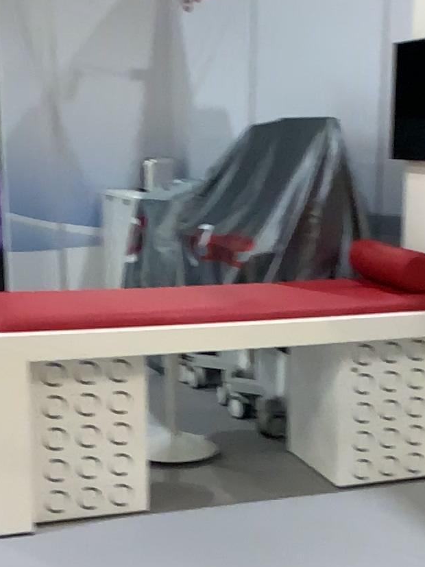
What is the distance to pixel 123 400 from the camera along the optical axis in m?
4.26

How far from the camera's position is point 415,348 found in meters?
4.55

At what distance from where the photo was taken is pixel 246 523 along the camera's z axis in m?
4.10

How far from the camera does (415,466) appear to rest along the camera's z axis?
463cm

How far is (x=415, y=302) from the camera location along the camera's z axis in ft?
14.7

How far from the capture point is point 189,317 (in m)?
4.30

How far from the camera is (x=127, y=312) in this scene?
4.34 m
